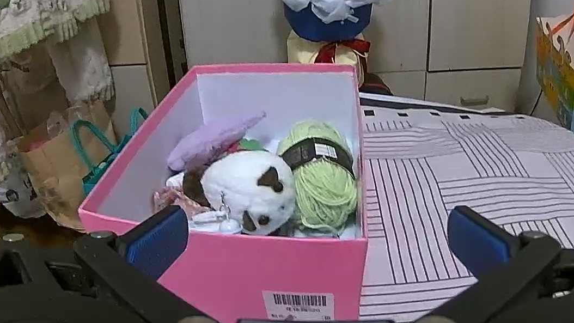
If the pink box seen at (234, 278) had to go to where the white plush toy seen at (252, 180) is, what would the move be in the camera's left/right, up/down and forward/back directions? 0.4 cm to the right, 5.8 cm up and 7.0 cm forward
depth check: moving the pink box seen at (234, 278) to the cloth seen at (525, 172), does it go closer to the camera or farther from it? Farther
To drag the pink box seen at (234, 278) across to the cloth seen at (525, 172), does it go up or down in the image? Up
